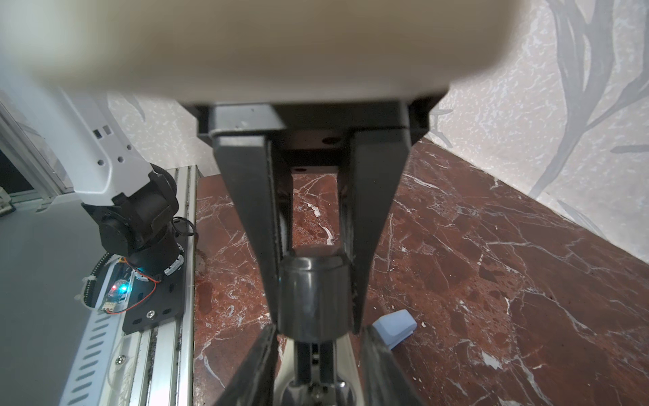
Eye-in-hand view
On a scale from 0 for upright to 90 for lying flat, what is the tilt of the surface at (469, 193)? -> 90°.
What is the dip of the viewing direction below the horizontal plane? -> 38°.
